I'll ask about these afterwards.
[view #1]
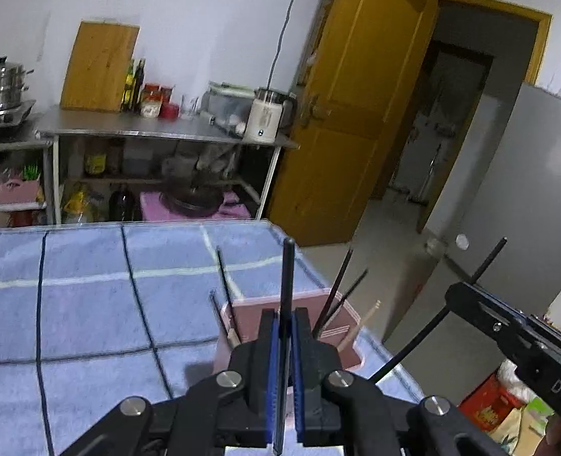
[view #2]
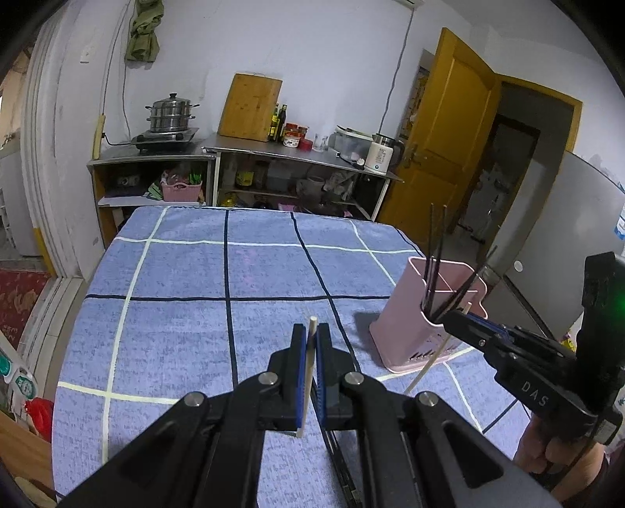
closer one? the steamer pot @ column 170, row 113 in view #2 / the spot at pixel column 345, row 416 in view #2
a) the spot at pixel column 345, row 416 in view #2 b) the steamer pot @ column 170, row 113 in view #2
a
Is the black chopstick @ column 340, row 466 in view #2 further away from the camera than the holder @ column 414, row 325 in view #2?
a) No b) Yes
a
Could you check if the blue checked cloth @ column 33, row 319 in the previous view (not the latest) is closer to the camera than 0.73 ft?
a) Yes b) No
b
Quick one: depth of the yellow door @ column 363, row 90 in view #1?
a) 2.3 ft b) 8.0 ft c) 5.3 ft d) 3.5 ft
c
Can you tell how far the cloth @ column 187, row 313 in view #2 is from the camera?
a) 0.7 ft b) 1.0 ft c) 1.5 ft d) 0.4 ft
b
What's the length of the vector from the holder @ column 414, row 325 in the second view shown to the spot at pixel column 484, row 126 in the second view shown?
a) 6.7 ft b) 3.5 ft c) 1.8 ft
a
